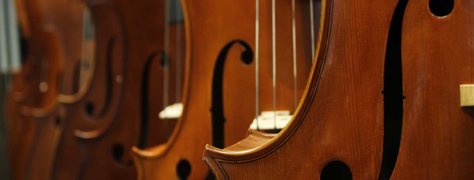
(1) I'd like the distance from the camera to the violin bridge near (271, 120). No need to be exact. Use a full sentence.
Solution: From where the picture was taken, the violin bridge near (271, 120) is about 30 centimeters away.
